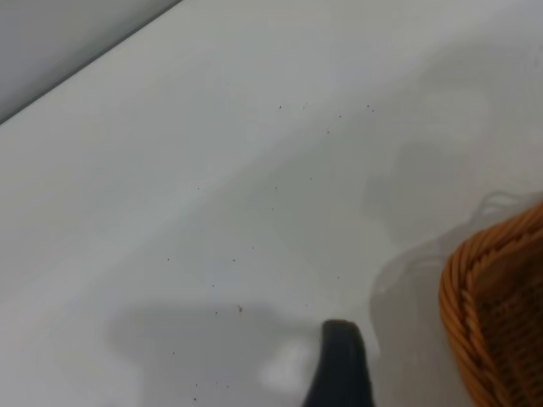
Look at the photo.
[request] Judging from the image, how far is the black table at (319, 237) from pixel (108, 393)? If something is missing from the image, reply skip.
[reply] skip
